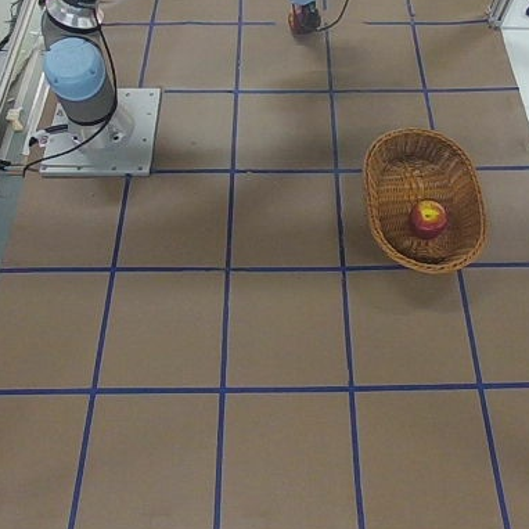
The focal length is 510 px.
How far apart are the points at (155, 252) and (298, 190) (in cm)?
34.0
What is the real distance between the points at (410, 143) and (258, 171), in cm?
35.6
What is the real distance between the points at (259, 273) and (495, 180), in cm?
57.5
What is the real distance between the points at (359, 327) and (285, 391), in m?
0.186
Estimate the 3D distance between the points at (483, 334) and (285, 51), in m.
0.845
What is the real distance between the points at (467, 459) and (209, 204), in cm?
69.8
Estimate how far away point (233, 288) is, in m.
1.042
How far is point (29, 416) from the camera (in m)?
0.926
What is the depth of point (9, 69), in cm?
224.2
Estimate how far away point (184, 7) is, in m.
1.454
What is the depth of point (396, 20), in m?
1.422
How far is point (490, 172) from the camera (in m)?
1.171
